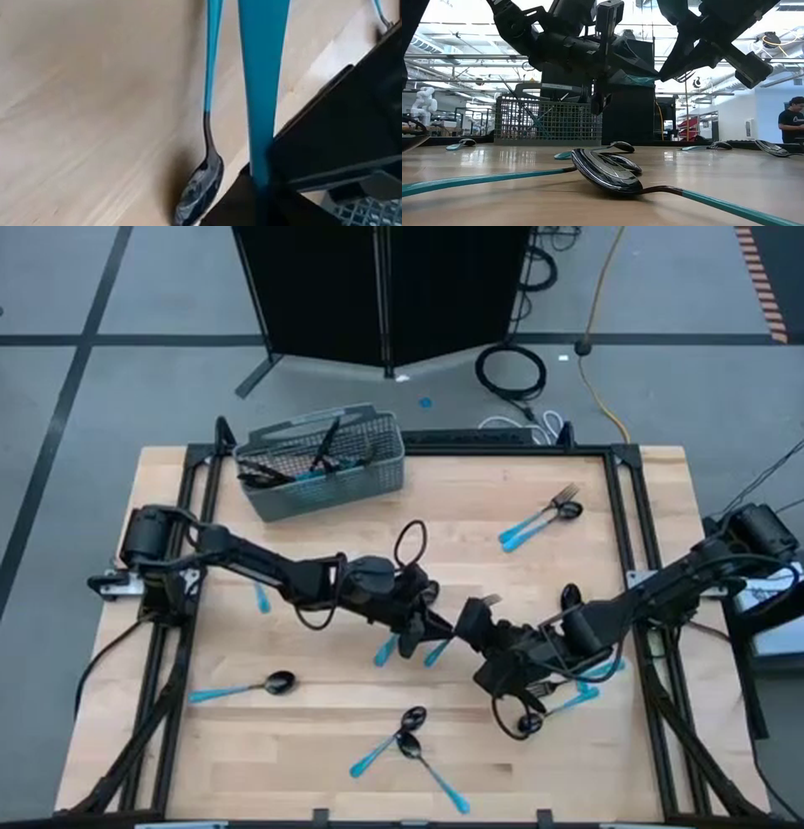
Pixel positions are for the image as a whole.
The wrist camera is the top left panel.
Q1. I want to know how far the surface at (217,21) is from the camera.
A. 15.4 cm B. 23.9 cm
A1. B.

Q2. Measure how far the light-blue handle seen at (265,18) and the surface at (358,32) are from each other.
A. 5.7 cm B. 10.9 cm C. 39.7 cm D. 20.8 cm
A2. C.

Q3. How far off is the spoon seen at (206,88) from the surface at (217,21)?
A. 2.8 cm B. 4.2 cm
A3. B.

Q4. Say the depth of the spoon seen at (206,88).
A. 13.8 cm B. 24.6 cm
A4. B.

